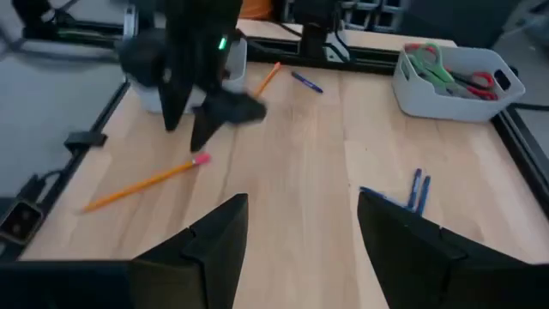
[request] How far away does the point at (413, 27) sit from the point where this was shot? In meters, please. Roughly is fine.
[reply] Maybe 1.88 m.
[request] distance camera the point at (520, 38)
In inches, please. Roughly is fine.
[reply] The point at (520, 38) sits about 99 in away.
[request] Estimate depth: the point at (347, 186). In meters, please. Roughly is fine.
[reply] About 0.43 m.
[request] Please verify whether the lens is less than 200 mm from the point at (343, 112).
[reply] No.
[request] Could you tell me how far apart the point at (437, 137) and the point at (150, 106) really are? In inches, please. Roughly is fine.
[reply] roughly 21 in
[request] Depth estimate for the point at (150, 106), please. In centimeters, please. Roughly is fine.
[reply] Close to 49 cm.
